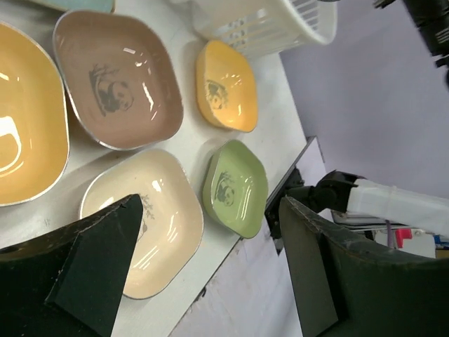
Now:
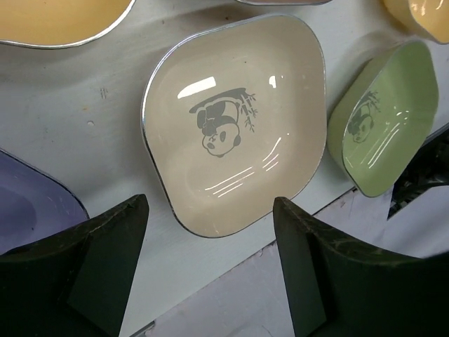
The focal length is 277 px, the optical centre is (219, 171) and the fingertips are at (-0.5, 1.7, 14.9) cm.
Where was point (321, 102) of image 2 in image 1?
[189, 188]
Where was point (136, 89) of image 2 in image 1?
[69, 213]
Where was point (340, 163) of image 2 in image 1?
[221, 223]
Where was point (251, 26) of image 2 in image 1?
[134, 159]
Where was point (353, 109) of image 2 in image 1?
[213, 187]
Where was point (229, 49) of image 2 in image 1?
[123, 173]
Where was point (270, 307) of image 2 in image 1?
out of view
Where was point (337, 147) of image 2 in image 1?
[212, 212]
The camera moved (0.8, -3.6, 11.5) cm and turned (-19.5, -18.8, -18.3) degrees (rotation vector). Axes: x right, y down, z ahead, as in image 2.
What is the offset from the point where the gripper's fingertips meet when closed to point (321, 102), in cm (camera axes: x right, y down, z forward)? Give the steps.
Same point in image 1: (189, 188)
Lens distortion: small
Without the rotation = (189, 188) rotated by (19.5, 18.8, 18.3) degrees = (293, 96)
Shift in x = 293 - 321 = -28 px
Pixels from centre = 293 - 219 = 74 px
Depth = (focal length * move right - pixels from centre * move ahead) / shift = (277 * 0.8 - 74 * 11.5) / (-28) = (221.6 - 851) / (-28) = -629.4 / (-28) = 22.5 cm
Right of the camera = (x - centre x) * depth / focal length = (321 - 219) * 22.5 / 277 = 8.3 cm
Down from the camera = (y - centre y) * depth / focal length = (102 - 171) * 22.5 / 277 = -5.6 cm
Offset = (right, down, depth) - fingertips = (8.3, -5.6, 22.5) - (-0.5, 1.7, 14.9) = (8.8, -7.3, 7.6) cm
Would closing now pinch that exact spot? no
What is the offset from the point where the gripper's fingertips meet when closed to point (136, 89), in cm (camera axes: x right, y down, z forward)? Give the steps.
Same point in image 1: (69, 213)
Lens distortion: small
Without the rotation = (69, 213) rotated by (19.5, 18.8, 18.3) degrees = (178, 87)
Shift in x = 178 - 136 = 42 px
Pixels from centre = 178 - 219 = -41 px
Depth = (focal length * move right - pixels from centre * move ahead) / shift = (277 * 0.8 - (-41) * 11.5) / 42 = (221.6 - (-471.5)) / 42 = 693.1 / 42 = 16.5 cm
Right of the camera = (x - centre x) * depth / focal length = (136 - 219) * 16.5 / 277 = -4.9 cm
Down from the camera = (y - centre y) * depth / focal length = (89 - 171) * 16.5 / 277 = -4.9 cm
Offset = (right, down, depth) - fingertips = (-4.9, -4.9, 16.5) - (-0.5, 1.7, 14.9) = (-4.4, -6.6, 1.6) cm
Would closing now pinch that exact spot? no
